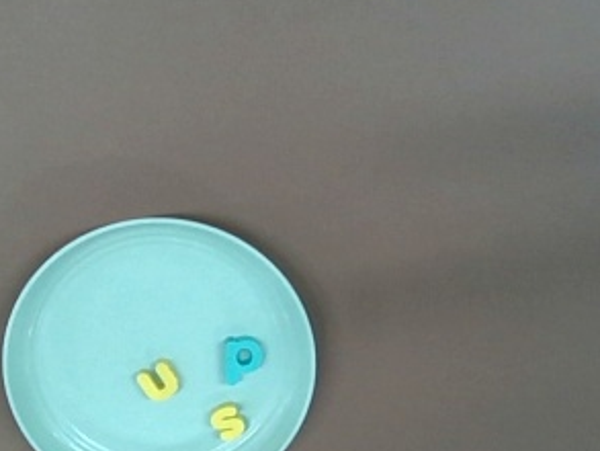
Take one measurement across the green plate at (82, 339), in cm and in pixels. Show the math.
True size ≈ 19.8 cm
Edge pixels: (3, 362), (316, 362)
Size in the image = 316 - 3 = 313 px
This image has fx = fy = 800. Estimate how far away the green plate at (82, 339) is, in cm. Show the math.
Depth = focal length * true size / size in the image = 800 * 19.8 / 313 = 50.6 cm
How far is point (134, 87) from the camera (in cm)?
46.9
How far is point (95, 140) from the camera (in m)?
0.48
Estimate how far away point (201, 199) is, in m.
0.49
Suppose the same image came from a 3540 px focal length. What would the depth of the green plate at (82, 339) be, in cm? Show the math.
Depth = focal length * true size / size in the image = 3540 * 19.8 / 313 = 223.9 cm
